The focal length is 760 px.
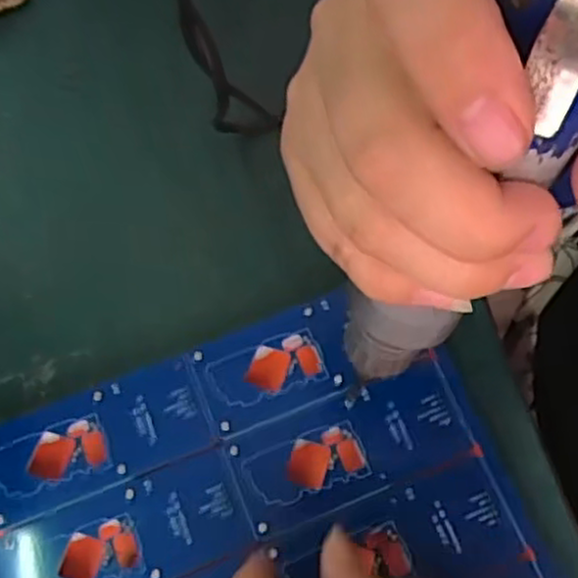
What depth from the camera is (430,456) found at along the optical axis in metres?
0.282

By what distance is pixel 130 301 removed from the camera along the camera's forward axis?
334mm

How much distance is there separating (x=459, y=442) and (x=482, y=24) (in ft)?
0.627

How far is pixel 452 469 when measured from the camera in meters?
0.279

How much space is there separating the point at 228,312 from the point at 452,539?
0.424 ft

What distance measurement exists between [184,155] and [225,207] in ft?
0.103

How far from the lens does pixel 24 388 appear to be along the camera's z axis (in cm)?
32.0

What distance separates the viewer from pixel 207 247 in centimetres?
33.5

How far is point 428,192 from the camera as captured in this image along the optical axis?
15.1cm

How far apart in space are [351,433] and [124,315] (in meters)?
0.114

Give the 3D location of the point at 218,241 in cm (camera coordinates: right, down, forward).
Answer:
(-3.1, -2.1, 33.5)

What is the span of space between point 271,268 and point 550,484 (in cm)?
14.4

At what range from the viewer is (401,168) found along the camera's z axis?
14.9 cm

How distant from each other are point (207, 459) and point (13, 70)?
220 millimetres

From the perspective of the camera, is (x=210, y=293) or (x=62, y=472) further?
(x=210, y=293)

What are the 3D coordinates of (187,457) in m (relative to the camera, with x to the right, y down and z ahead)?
(-0.038, 0.063, 0.286)

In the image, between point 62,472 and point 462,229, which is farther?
point 62,472

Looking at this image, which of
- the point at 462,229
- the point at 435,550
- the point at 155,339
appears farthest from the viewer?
the point at 155,339

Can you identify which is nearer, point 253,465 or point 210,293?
point 253,465

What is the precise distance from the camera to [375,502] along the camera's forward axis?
27.6 cm

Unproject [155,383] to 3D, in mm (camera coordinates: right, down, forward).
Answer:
(-53, 37, 300)

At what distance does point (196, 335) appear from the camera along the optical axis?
32.4 centimetres

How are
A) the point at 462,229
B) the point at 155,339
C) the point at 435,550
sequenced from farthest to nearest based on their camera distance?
the point at 155,339
the point at 435,550
the point at 462,229
